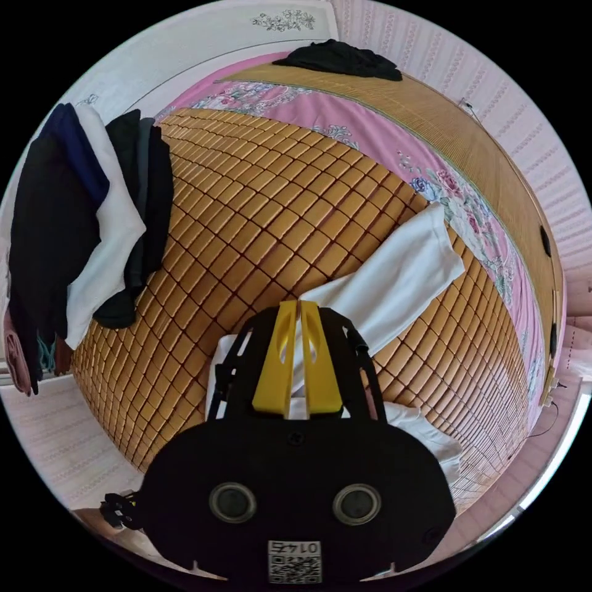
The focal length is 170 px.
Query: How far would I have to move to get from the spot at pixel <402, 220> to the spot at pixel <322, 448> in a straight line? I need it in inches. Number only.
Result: 11.4
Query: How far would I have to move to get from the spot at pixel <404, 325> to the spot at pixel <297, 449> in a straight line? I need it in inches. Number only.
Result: 8.1
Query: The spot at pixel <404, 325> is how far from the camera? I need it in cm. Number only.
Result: 19.5
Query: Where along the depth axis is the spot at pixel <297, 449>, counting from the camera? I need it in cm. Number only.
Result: 4.1
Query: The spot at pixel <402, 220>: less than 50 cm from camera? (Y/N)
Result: Y
